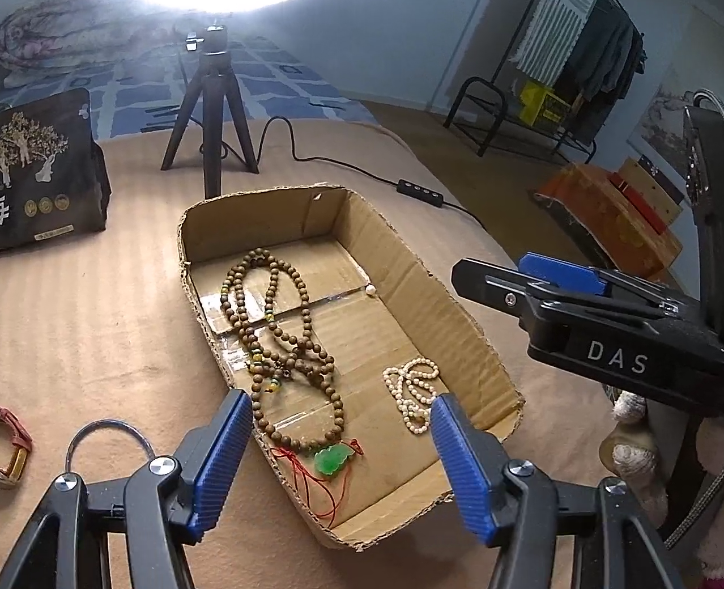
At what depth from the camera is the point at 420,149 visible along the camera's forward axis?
150.2 cm

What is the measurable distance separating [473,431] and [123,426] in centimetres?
21.9

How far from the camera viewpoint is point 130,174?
0.34 meters

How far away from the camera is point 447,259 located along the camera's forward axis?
408 millimetres

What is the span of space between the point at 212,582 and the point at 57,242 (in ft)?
1.10

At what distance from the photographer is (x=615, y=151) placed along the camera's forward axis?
233.0cm

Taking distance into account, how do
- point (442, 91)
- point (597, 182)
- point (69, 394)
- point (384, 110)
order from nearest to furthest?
point (69, 394) < point (597, 182) < point (384, 110) < point (442, 91)

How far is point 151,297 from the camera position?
0.837 feet

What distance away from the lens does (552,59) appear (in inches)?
57.72

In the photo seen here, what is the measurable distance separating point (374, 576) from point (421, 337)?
0.20m

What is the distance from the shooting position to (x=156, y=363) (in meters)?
0.22

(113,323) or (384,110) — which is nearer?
(113,323)

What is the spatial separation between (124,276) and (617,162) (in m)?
3.47

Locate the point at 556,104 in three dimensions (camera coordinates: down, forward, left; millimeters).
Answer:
(-1218, 1733, -1258)

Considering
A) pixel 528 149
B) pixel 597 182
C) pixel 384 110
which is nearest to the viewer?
pixel 597 182

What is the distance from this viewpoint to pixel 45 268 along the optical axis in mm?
228

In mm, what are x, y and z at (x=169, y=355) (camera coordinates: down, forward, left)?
(45, 230, 143)

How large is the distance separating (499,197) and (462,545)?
58.45 inches

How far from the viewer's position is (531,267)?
0.20 meters

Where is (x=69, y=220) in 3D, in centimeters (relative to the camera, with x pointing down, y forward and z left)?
(-7.6, 24.6, 28.3)

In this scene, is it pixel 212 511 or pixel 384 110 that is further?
pixel 384 110

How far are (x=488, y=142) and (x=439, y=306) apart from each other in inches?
68.16

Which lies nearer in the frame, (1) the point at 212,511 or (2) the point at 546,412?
(1) the point at 212,511
